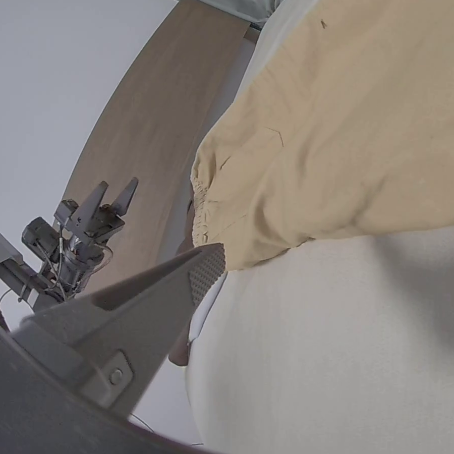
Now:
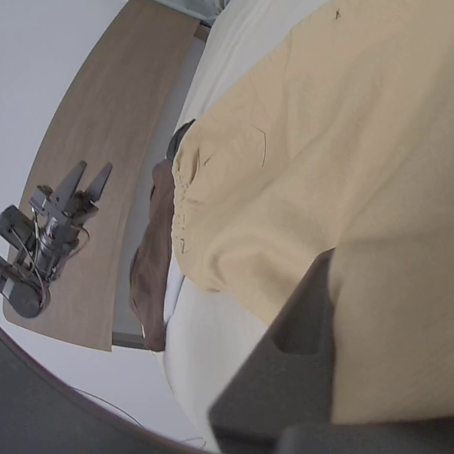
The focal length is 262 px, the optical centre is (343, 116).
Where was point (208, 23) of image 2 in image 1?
[258, 26]
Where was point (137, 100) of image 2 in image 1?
[184, 102]
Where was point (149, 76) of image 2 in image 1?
[197, 79]
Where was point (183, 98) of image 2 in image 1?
[230, 100]
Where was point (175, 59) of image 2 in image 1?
[224, 62]
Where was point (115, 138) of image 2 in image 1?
[160, 140]
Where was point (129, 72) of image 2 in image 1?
[178, 75]
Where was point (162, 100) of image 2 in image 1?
[209, 104]
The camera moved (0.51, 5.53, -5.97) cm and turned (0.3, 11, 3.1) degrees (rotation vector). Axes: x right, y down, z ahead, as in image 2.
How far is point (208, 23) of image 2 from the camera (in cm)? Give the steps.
Match in image 1: (258, 26)
Lens distortion: too large to triangulate
Depth by eye ≈ 128.1 cm
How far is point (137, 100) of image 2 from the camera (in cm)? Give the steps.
Match in image 1: (184, 102)
Lens distortion: too large to triangulate
Depth by eye ≈ 89.7 cm
